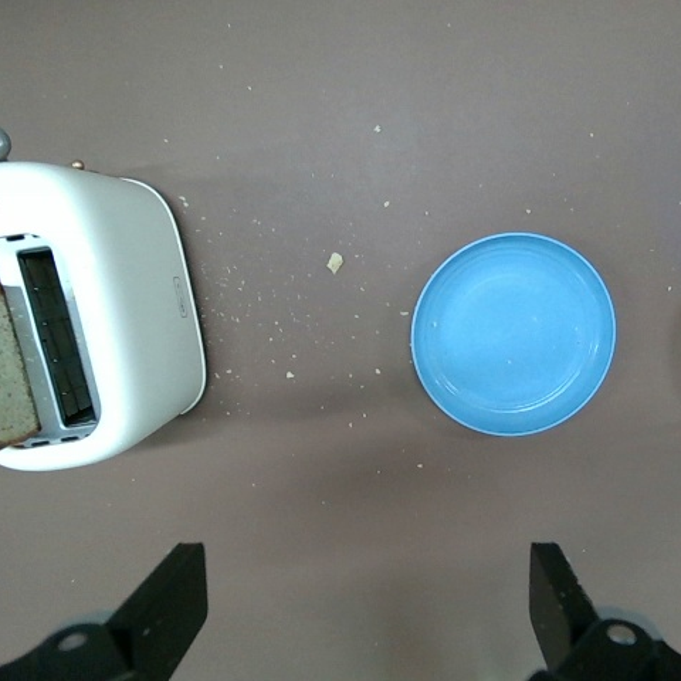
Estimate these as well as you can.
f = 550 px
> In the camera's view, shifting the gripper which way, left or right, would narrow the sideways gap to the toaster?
left
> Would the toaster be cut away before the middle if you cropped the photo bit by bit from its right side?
no
